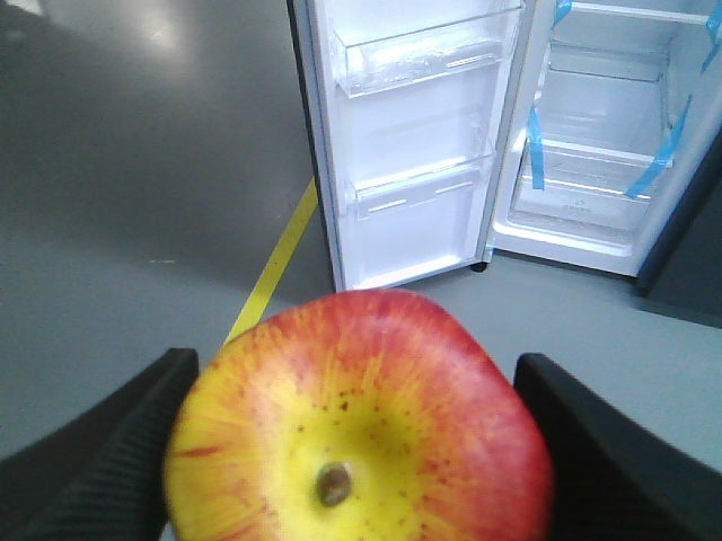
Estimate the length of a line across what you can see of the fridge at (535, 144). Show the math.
Physical span ≈ 74.6 cm
Endpoints: (311, 144), (710, 144)
Span in pixels = 710 − 311 = 399 px
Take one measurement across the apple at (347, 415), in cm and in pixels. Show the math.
Physical span ≈ 6.1 cm
Endpoints: (178, 415), (529, 415)
Span in pixels = 529 − 178 = 351 px
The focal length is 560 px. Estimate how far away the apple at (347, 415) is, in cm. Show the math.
Distance from the camera = focal length × physical span / span in pixels = 560 × 6.1 / 351 = 9.7 cm
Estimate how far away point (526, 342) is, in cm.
130.3
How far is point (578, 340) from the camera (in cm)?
129.8
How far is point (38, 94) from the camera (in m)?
2.076
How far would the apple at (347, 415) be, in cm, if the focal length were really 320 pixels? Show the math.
Distance from the camera = focal length × physical span / span in pixels = 320 × 6.1 / 351 = 5.6 cm
